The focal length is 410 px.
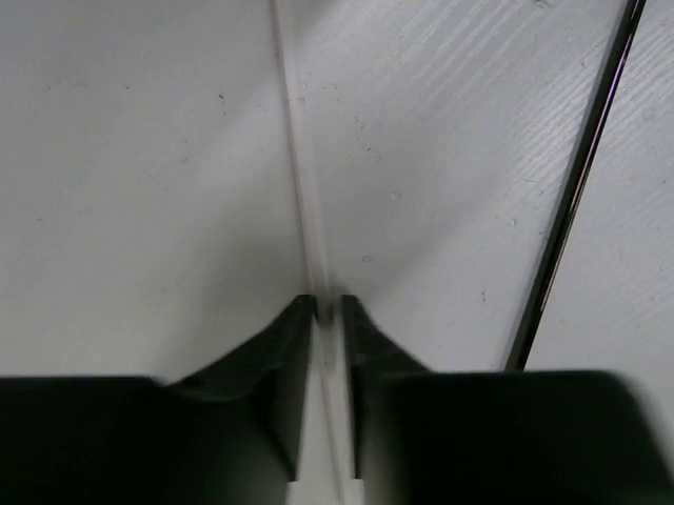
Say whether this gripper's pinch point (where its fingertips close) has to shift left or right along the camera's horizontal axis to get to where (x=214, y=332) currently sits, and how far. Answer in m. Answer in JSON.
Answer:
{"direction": "left", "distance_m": 0.042}

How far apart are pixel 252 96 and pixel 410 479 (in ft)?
0.384

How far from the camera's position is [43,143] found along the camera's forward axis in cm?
12.8

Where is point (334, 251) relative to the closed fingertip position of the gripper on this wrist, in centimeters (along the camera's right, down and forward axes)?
(0.4, -1.8, -0.7)

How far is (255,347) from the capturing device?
0.094 metres

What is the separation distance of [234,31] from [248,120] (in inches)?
0.95

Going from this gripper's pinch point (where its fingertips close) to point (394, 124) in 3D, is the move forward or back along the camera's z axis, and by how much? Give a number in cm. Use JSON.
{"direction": "back", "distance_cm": 2.5}

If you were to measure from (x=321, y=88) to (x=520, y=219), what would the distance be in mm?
77

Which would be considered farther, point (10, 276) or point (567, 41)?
point (10, 276)

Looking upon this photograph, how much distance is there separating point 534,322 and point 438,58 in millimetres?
100

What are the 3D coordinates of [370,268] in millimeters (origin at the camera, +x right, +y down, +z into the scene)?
(11, 4, 145)

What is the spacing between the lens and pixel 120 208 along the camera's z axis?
137 millimetres

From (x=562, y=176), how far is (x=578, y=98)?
0.023 meters

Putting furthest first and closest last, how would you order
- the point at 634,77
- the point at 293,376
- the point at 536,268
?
the point at 536,268, the point at 634,77, the point at 293,376

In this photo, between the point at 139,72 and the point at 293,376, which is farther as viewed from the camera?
the point at 139,72

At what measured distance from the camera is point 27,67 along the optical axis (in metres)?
0.119

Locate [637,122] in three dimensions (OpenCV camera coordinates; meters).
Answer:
(0.090, -0.041, 0.124)

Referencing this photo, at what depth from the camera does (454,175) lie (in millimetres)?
131

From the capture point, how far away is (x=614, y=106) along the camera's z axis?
12.2cm

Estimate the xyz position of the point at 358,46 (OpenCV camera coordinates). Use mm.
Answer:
(5, -60, 116)

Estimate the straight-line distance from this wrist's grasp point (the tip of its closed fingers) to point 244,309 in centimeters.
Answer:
3.0

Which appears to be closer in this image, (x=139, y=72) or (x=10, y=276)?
(x=139, y=72)

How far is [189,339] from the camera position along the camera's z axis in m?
0.159

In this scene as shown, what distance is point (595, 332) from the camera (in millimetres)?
156

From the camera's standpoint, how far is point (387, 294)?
149mm

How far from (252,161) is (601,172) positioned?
0.365 feet

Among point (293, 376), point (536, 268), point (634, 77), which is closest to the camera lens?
point (293, 376)
